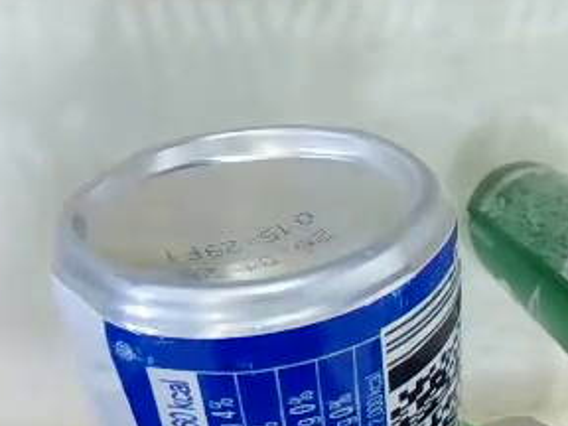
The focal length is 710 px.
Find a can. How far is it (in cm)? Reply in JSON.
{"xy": [261, 279], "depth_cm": 8.3}
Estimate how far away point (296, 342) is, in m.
0.083
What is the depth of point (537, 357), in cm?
32.0
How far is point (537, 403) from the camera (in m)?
0.327
